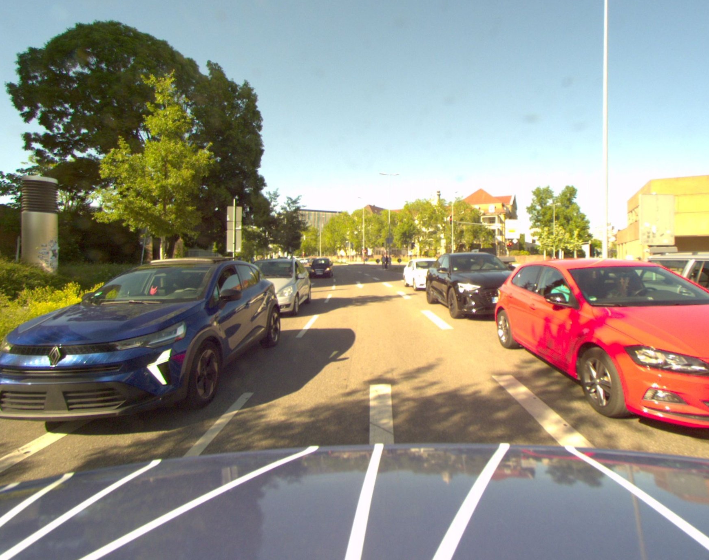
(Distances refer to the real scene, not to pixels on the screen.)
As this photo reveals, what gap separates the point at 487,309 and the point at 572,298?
3.33 m

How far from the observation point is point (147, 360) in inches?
138

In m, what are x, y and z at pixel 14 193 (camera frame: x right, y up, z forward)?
(-14.02, 3.64, 16.25)

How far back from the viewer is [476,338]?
290 inches

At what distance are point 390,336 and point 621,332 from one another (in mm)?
4919

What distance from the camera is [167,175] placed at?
974 cm

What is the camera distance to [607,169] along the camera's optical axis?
42.7ft

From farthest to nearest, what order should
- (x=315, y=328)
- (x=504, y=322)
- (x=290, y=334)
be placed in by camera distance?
(x=315, y=328)
(x=290, y=334)
(x=504, y=322)

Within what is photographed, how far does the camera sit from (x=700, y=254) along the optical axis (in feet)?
96.9

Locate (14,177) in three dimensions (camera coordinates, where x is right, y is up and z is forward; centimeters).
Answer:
(-1428, 438, 1649)

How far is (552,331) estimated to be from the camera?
13.6 ft

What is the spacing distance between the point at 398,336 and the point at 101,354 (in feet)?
17.6

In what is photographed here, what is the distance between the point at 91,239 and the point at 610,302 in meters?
42.5

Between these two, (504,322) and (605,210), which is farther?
(605,210)

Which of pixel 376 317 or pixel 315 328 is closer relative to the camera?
pixel 315 328

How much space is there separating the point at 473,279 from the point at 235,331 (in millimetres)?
5890

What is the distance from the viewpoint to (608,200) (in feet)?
42.7

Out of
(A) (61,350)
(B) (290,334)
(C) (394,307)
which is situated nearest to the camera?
(A) (61,350)

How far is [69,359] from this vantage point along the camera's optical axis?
3328mm

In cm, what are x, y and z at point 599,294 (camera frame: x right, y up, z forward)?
(370, -22, 535)

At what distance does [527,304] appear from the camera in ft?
16.4

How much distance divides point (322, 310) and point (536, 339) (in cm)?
831

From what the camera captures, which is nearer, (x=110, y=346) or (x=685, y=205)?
(x=110, y=346)
